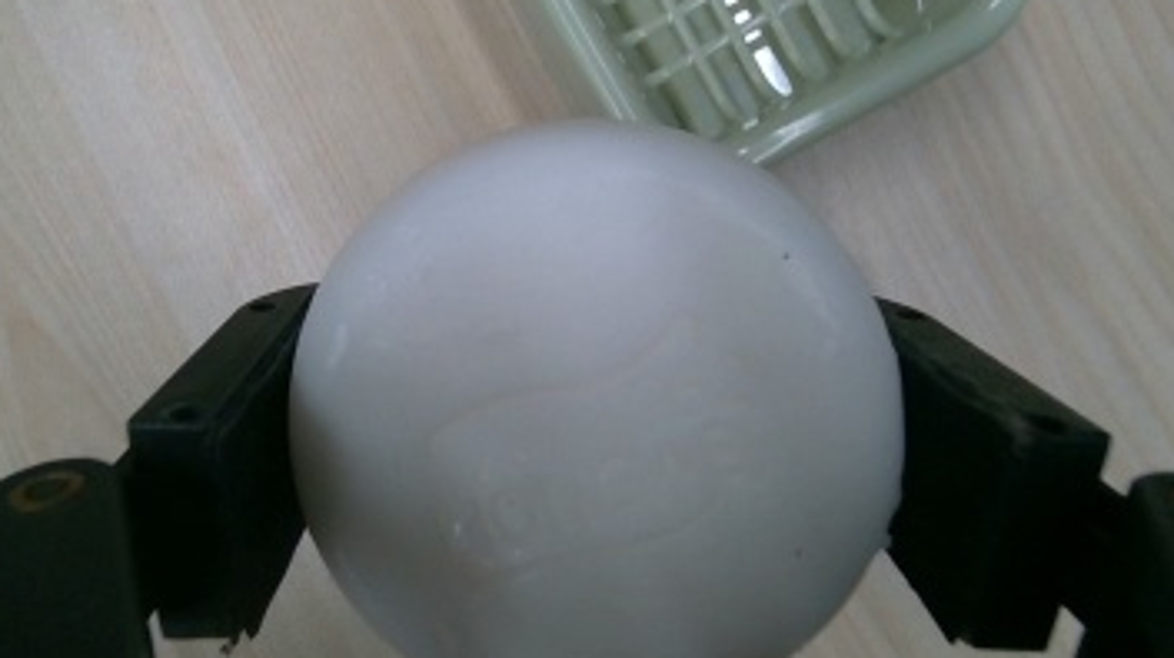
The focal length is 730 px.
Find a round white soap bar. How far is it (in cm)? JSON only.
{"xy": [596, 417], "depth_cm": 6.8}
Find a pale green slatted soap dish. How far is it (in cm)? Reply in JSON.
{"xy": [743, 1], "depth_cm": 15.4}
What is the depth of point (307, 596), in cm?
17.6
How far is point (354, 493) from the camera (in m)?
0.074
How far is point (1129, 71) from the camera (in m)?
0.160
